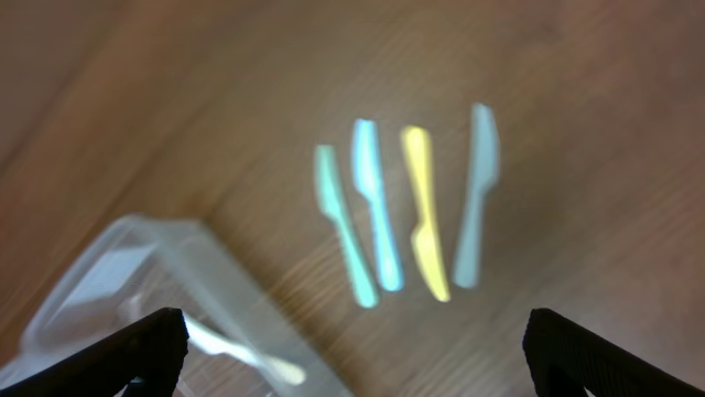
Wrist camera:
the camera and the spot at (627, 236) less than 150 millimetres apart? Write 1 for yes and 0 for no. 0
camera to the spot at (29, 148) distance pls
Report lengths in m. about 0.471 metres
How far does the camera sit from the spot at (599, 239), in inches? about 12.7 inches
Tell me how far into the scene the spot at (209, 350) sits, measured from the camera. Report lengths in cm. about 41.1 centimetres
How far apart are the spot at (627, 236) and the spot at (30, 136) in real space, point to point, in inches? about 27.5 inches
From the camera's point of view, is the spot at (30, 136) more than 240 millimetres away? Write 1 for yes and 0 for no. 1
